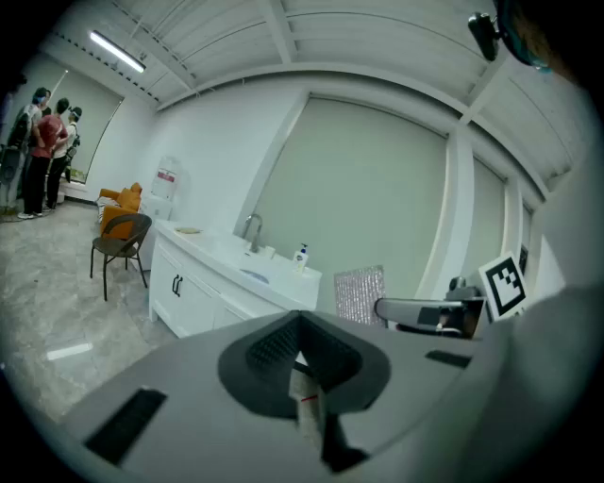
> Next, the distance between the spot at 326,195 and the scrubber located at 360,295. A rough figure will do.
Best guess: 105 cm.
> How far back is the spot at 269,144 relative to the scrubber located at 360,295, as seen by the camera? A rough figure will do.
The spot at 269,144 is 88 cm farther back.
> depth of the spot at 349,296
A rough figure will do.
The depth is 20 cm.
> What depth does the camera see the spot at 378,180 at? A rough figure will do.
106 cm.
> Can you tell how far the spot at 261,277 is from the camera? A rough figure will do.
89 cm.
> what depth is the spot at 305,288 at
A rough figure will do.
The depth is 67 cm.
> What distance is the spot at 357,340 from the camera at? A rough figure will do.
About 6 cm.
